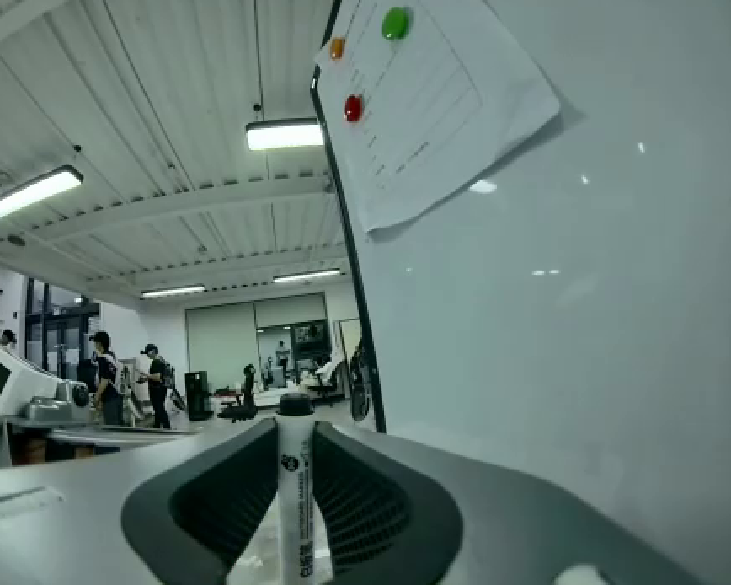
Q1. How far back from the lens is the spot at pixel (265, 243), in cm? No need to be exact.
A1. 328 cm

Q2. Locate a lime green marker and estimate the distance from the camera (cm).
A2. not in the image

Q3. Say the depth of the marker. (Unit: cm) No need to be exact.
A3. 9 cm

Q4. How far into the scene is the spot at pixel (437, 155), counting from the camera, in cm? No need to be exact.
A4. 16 cm

